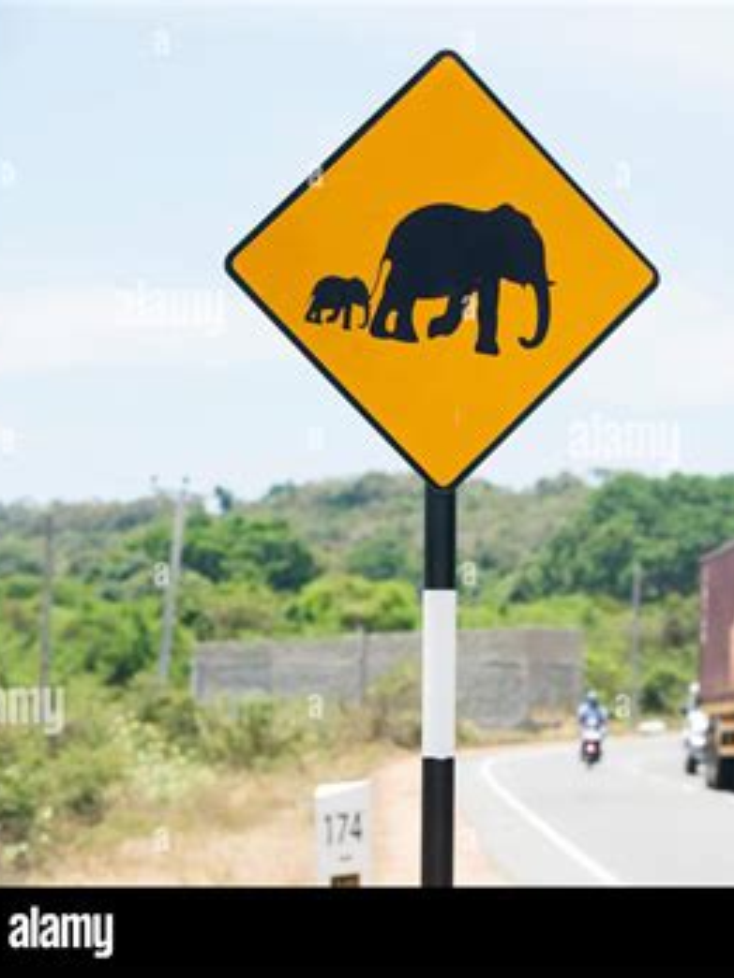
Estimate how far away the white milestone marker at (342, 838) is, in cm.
755.9
